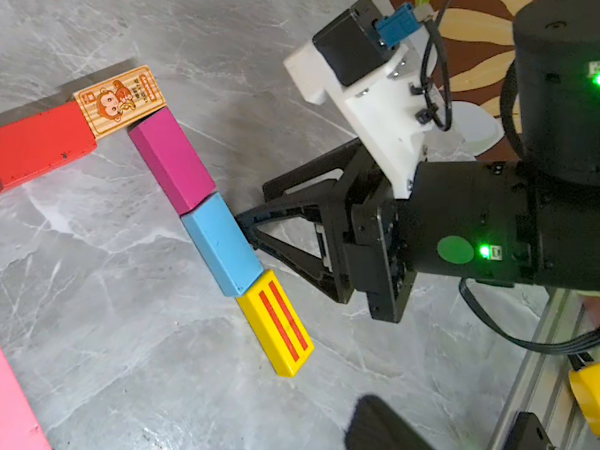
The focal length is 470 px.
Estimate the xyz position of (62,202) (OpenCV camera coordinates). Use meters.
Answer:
(-0.132, -0.010, 0.244)

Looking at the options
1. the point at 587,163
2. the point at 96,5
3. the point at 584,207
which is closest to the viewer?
the point at 587,163

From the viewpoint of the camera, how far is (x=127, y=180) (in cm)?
27.8

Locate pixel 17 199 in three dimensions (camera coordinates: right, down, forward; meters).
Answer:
(-0.150, -0.011, 0.225)

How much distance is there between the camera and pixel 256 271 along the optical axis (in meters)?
0.32

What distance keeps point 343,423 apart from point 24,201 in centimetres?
26.1

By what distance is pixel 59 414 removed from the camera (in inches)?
8.92

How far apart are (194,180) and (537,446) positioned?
0.40 metres

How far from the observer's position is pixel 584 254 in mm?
252

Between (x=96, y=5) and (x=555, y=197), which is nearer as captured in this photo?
(x=555, y=197)

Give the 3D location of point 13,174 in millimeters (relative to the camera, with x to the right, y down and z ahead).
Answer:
(-144, -22, 212)

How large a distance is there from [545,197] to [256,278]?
0.16 meters

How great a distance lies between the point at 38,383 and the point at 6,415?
26mm

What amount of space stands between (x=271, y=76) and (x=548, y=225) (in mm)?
221

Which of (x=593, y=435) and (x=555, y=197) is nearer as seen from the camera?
(x=555, y=197)

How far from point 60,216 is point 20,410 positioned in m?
0.09

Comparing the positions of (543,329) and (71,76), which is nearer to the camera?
(71,76)

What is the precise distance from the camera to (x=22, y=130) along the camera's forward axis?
0.22m

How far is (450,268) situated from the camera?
27.8 centimetres

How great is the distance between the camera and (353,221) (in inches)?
10.16

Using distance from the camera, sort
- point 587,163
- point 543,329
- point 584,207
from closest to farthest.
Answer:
point 587,163 → point 584,207 → point 543,329

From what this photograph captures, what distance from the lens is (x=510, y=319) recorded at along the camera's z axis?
575mm

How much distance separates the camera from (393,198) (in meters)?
0.27
